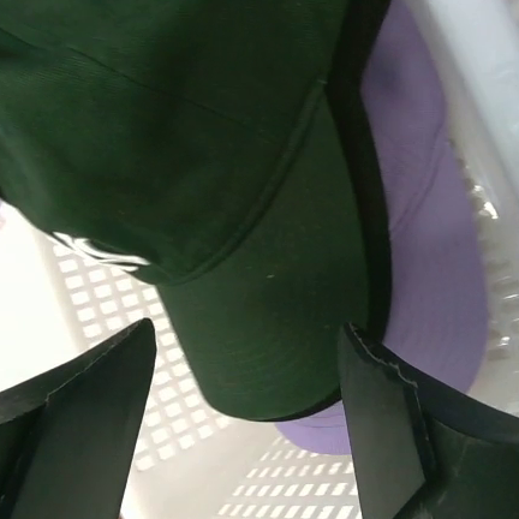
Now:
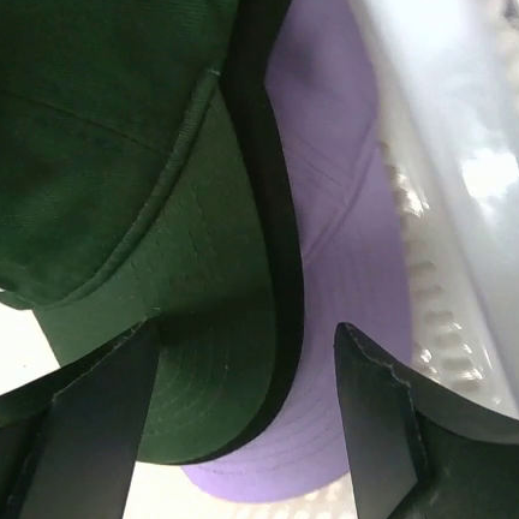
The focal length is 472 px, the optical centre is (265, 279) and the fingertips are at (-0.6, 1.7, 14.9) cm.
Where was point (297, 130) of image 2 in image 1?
[384, 129]
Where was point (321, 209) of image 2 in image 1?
[404, 192]
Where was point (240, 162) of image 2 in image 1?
[340, 153]
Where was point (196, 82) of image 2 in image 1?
[308, 89]
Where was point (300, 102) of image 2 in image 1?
[386, 106]
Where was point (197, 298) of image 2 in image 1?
[303, 266]
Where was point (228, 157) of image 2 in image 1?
[331, 149]
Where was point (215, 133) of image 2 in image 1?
[321, 130]
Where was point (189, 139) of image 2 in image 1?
[301, 135]
